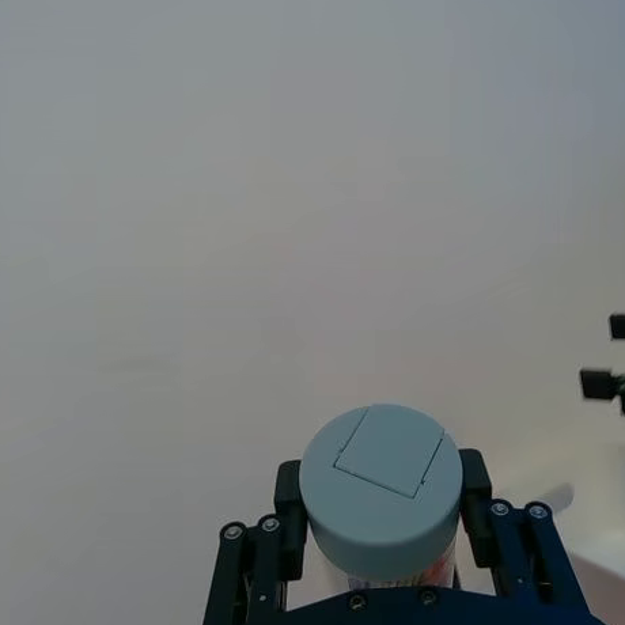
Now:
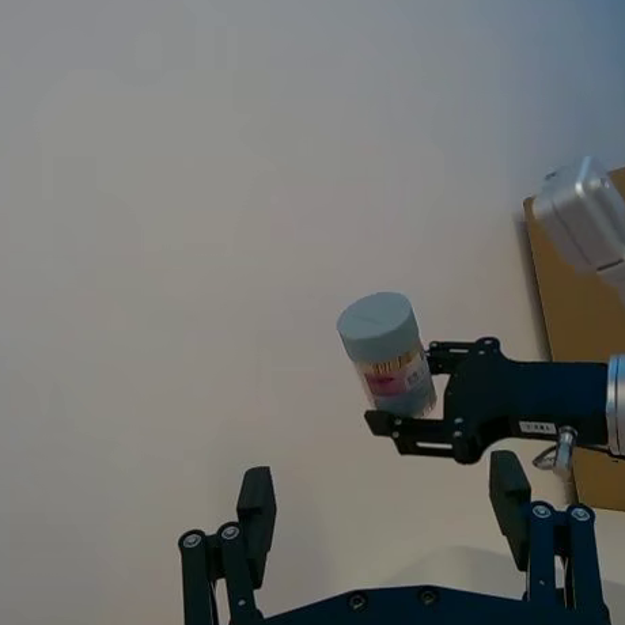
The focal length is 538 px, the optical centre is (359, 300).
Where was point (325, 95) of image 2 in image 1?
[476, 4]
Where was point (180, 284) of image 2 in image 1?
[355, 200]
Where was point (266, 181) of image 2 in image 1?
[424, 98]
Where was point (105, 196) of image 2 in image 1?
[291, 124]
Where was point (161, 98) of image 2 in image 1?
[329, 27]
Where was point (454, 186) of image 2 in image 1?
[609, 87]
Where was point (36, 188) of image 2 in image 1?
[239, 121]
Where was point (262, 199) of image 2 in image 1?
[422, 116]
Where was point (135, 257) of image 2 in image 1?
[318, 177]
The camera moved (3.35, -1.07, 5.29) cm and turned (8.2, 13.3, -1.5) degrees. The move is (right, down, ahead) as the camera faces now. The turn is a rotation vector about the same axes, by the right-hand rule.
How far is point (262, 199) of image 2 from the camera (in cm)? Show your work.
Same point in image 1: (422, 116)
Lens distortion: small
Corrected for the turn = (422, 116) rotated by (-8.2, -13.3, 1.5) degrees = (300, 199)
Parallax in x = 300 - 262 = 38 px
Pixels from centre = 300 - 359 = -59 px
Depth = (focal length * move right - pixels from centre * move ahead) / parallax = (538 * 3.35 - (-59) * 5.29) / 38 = (1802.3 - (-312.11)) / 38 = 2114.41 / 38 = 55.6 cm
